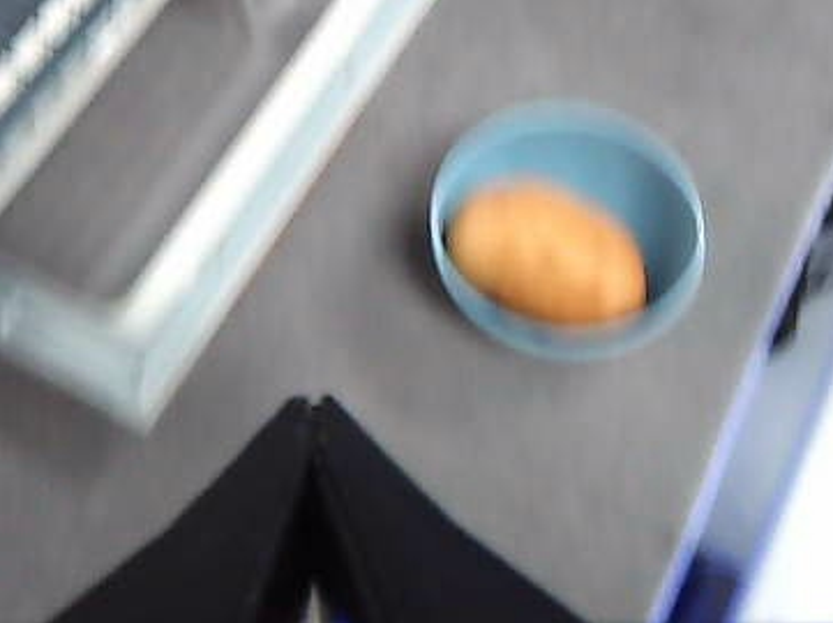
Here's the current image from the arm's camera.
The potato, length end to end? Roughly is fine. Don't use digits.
ninety-one millimetres
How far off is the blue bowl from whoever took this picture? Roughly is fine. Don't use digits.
five hundred four millimetres
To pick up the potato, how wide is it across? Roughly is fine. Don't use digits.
sixty millimetres
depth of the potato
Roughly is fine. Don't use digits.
four hundred sixty-two millimetres
